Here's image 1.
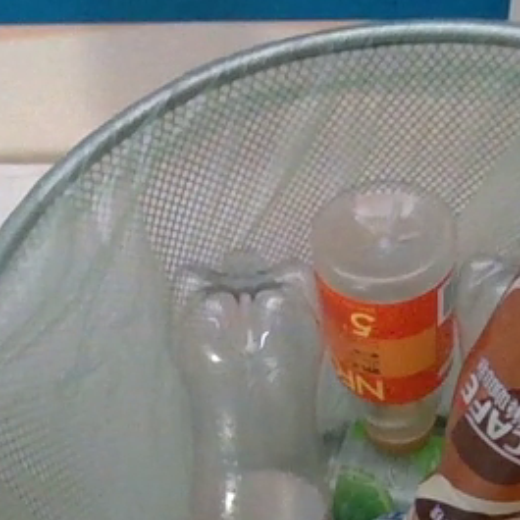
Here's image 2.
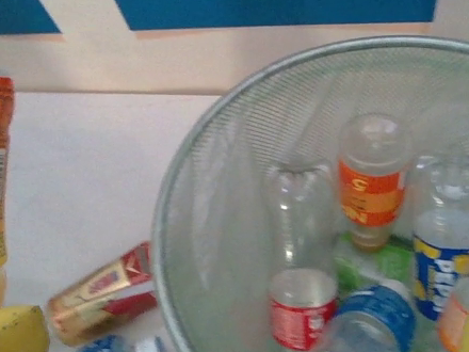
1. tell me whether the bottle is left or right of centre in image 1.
right
